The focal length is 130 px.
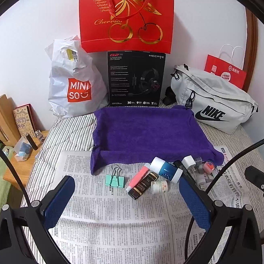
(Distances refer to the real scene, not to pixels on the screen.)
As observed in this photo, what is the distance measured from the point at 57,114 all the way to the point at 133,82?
32.5cm

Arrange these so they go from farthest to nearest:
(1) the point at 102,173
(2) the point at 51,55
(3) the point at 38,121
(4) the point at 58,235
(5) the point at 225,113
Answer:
(3) the point at 38,121
(5) the point at 225,113
(2) the point at 51,55
(1) the point at 102,173
(4) the point at 58,235

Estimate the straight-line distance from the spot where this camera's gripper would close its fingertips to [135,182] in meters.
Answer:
0.15

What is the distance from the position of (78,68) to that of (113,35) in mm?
165

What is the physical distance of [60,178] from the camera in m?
0.26

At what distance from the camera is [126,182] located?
27.1cm

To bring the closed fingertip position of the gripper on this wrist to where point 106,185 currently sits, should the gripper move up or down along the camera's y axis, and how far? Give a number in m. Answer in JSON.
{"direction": "down", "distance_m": 0.077}

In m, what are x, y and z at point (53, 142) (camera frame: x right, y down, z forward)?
(-0.259, 0.032, 0.355)

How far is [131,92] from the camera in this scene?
48.2 cm

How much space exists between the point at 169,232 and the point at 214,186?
172 mm

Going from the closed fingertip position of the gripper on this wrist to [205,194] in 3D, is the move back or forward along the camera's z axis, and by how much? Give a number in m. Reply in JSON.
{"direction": "back", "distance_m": 0.056}

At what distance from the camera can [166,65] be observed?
0.49 meters

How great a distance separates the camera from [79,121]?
17.43 inches

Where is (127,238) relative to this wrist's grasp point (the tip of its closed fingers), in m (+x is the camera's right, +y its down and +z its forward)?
(-0.002, 0.151, 0.042)

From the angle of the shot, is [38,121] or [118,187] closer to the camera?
[118,187]

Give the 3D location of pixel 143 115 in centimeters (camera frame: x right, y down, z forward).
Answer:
(4.2, -5.9, 45.0)

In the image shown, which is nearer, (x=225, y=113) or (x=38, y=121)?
(x=225, y=113)

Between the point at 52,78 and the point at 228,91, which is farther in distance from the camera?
the point at 228,91

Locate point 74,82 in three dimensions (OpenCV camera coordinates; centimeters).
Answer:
(-18.7, -16.8, 36.2)

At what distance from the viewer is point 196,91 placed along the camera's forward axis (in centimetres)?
40.5

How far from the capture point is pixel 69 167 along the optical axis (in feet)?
0.94

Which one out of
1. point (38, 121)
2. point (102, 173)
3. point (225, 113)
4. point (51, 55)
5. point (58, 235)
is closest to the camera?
point (58, 235)

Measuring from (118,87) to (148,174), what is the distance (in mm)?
343

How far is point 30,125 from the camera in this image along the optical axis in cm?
56.6

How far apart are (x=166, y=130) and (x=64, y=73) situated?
38.7 cm

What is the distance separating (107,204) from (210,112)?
1.492 feet

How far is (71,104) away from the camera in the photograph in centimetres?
40.4
